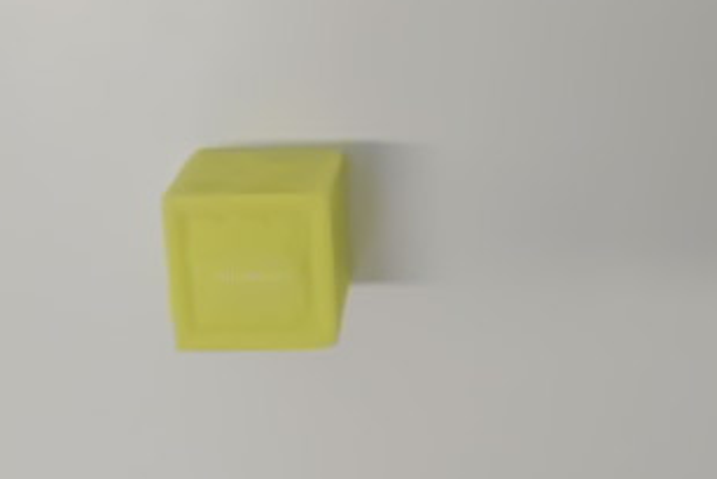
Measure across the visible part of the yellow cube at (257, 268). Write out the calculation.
True size ≈ 7.2 cm
Edge pixels: (253, 151), (260, 349)
Size in the image = √((260 - 253)² + (349 - 151)²) = 198 px
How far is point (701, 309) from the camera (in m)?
0.441
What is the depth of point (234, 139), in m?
0.426
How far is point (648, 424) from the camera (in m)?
0.454
